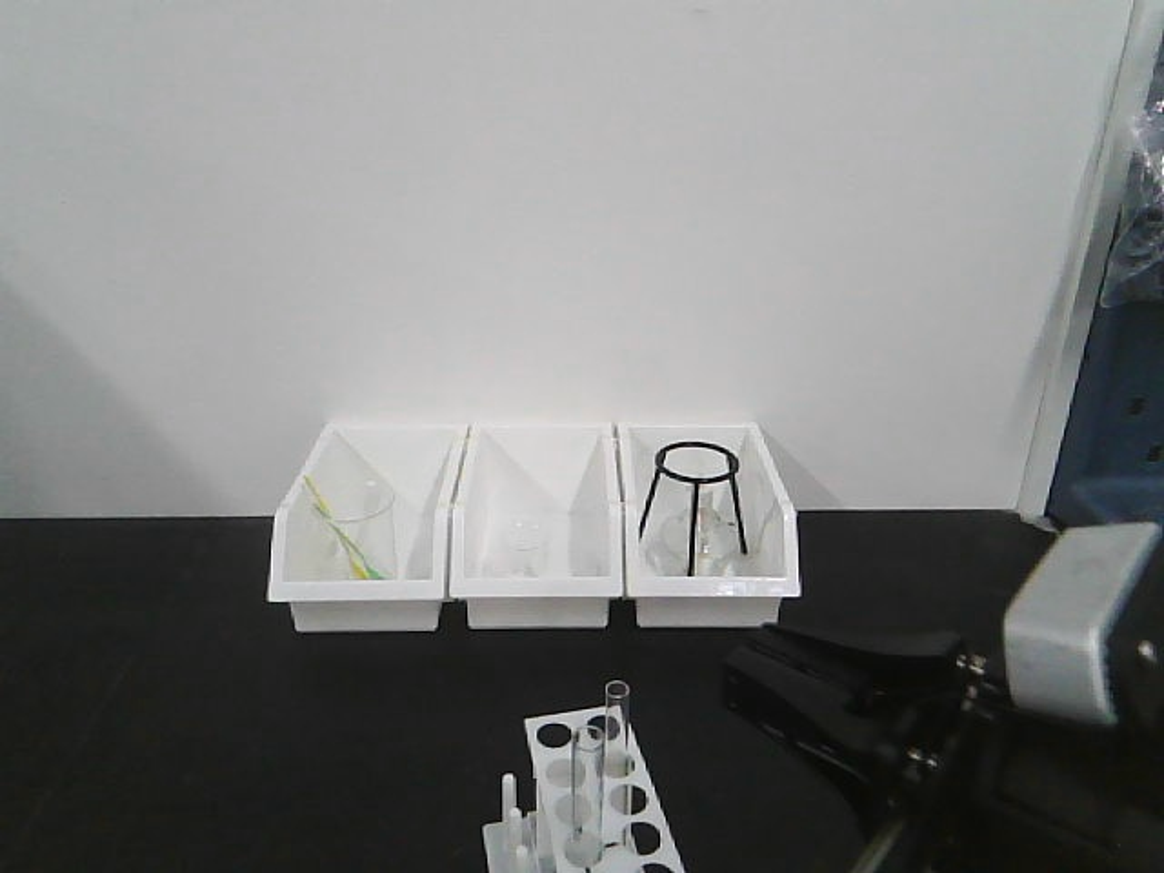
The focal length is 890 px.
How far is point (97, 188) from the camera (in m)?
0.867
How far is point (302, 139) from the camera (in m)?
0.859
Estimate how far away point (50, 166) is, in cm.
85.6
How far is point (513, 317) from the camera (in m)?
0.933
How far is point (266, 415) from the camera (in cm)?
97.3
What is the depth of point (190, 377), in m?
0.959
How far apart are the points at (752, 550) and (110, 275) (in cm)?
71.2
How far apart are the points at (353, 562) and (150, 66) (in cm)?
50.4
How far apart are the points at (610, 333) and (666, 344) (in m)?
0.061
